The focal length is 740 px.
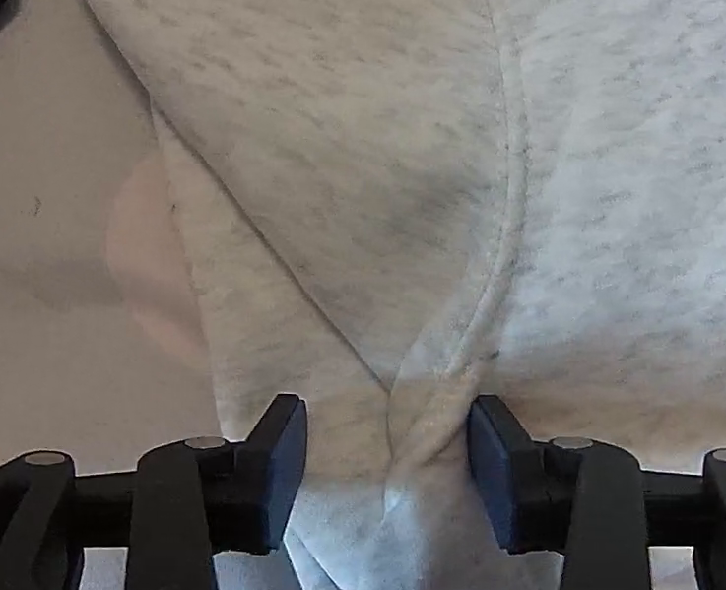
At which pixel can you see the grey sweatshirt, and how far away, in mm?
(633, 24), 139 mm

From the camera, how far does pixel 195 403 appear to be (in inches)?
6.44

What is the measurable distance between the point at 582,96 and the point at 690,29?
0.099ft

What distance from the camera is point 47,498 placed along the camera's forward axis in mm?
83

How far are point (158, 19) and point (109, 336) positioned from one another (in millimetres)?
75

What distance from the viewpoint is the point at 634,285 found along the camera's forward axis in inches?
5.45

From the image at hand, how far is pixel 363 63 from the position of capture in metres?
0.147

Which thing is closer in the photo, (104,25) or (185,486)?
(185,486)

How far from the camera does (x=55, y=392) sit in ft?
0.533

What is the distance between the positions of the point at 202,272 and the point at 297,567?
0.221 ft

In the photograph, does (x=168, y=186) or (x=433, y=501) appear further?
(x=168, y=186)

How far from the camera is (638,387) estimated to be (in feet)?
0.471

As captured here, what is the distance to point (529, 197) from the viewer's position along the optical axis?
139mm

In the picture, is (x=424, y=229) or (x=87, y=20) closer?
(x=424, y=229)

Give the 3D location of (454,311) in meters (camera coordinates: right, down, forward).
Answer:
(0.018, 0.003, 0.143)

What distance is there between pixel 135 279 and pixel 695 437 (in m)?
0.131

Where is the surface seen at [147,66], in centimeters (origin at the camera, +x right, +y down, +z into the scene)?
(-5.0, -5.2, 15.8)

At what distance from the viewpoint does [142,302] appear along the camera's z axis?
166 millimetres
